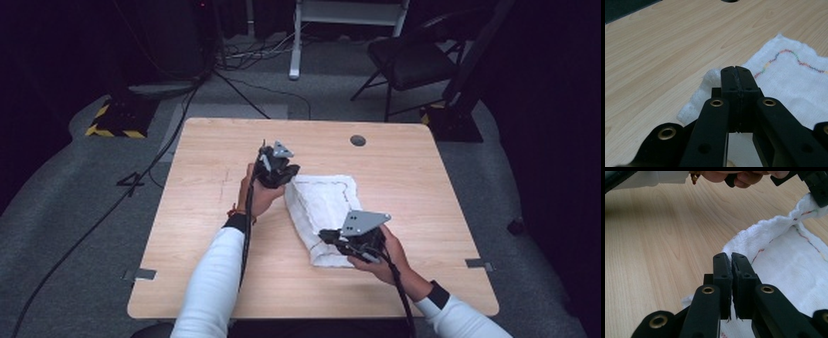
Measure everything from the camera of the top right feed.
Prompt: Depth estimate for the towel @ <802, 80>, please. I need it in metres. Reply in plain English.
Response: Seen from the camera, the towel @ <802, 80> lies at a depth of 0.197 metres.

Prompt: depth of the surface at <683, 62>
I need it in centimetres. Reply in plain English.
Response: The surface at <683, 62> is at a depth of 21.9 centimetres.

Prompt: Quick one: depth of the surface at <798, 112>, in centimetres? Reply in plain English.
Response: The camera sees the surface at <798, 112> at a depth of 16.7 centimetres.

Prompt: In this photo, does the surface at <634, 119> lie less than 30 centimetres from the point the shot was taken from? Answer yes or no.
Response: Yes

